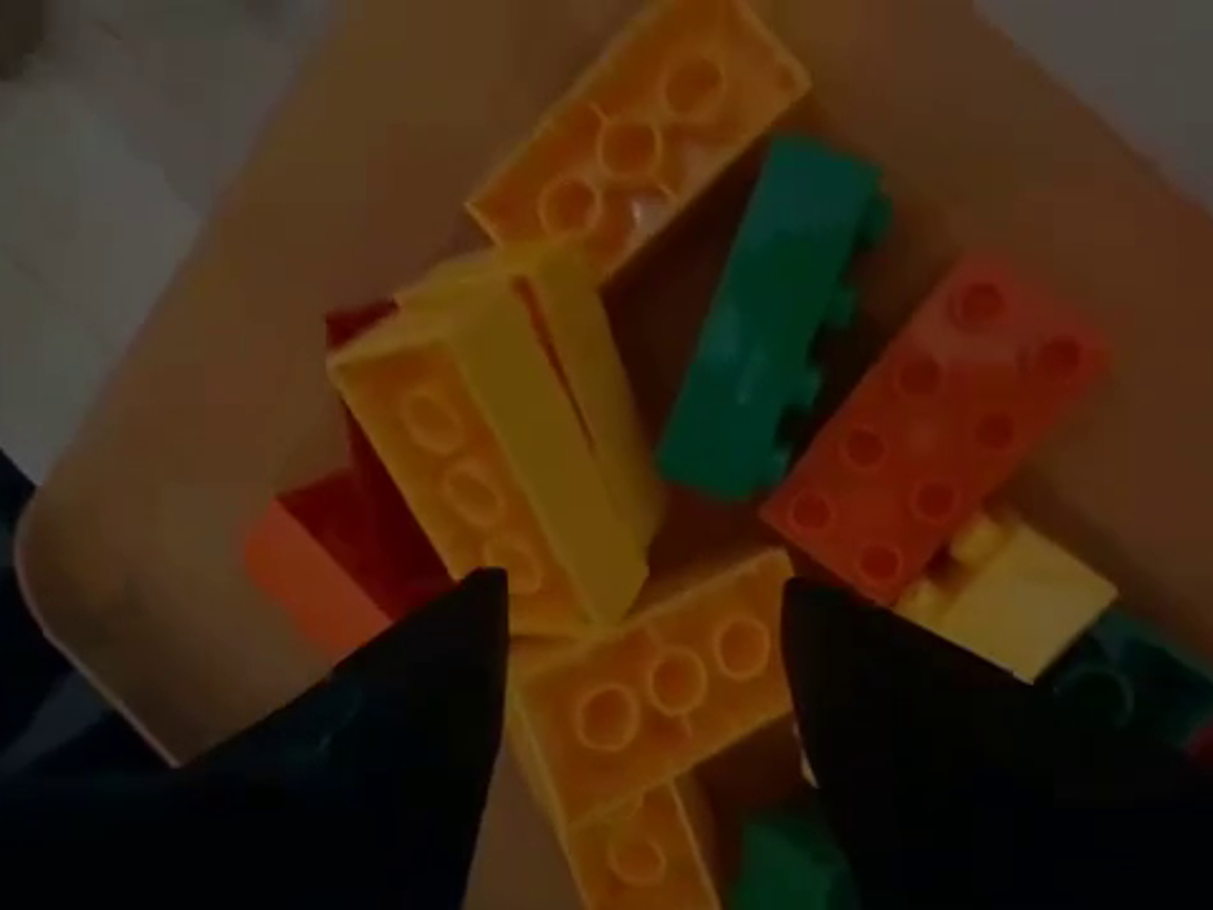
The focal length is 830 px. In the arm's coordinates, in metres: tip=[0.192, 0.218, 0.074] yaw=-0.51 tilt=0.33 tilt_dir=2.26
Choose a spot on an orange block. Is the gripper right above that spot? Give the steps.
Orange block: at (650, 688)
Where the gripper would land: (714, 493)
Offset right in the picture ≈ -0.009 m
Offset up in the picture ≈ -0.037 m
Picture right, in the arm's axes = (cos(yaw), sin(yaw)) = (cos(-0.51), sin(-0.51)) = (0.873, -0.488)
Picture up, in the arm's axes = (-sin(yaw), cos(yaw)) = (0.488, 0.873)
Move = offset right * picture right + offset up * picture up = -0.009 * (0.873, -0.488) + (-0.037) * (0.488, 0.873) = (-0.026, -0.028) m
Target = tip + move = (0.192, 0.218) + (-0.026, -0.028) = (0.166, 0.190) m
Distance to move = sqrt((-0.026)^2 + (-0.028)^2) = 0.038 m
Lined up (within 0.02 m)? 0.038 >= 0.02, so no
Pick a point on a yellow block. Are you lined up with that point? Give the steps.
Yellow block: at (506, 456)
Where the gripper would land: (714, 493)
Offset right in the picture ≈ -0.032 m
Offset up in the picture ≈ 0.011 m
Picture right, in the arm's axes = (cos(yaw), sin(yaw)) = (cos(-0.51), sin(-0.51)) = (0.873, -0.488)
Picture up, in the arm's axes = (-sin(yaw), cos(yaw)) = (0.488, 0.873)
Move = offset right * picture right + offset up * picture up = -0.032 * (0.873, -0.488) + 0.011 * (0.488, 0.873) = (-0.023, 0.025) m
Target = tip + move = (0.192, 0.218) + (-0.023, 0.025) = (0.169, 0.243) m
Distance to move = sqrt((-0.023)^2 + 0.025^2) = 0.034 m
Lined up (within 0.02 m)? 0.034 >= 0.02, so no
